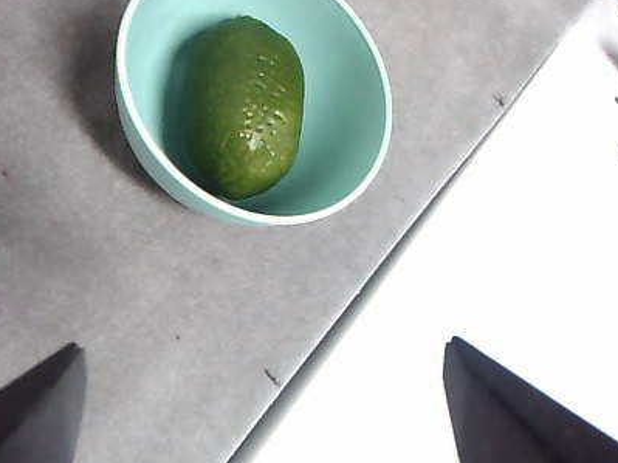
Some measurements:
Considering the bowl @ (343, 113) and the avocado @ (243, 107), the one nearest the gripper tips turns out to be the avocado.
